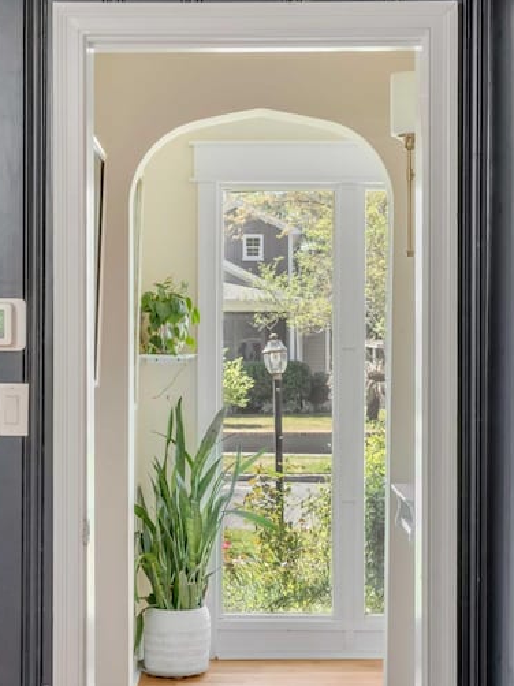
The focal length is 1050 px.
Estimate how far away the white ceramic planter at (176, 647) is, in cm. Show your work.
Opposite edges: (176, 610), (176, 679)
Real size ≈ 30.1 cm
Apparent size = 679 - 610 = 69 px
Distance from the camera = focal length · real size / apparent size = 1050 · 30.1 / 69 = 458.0 cm
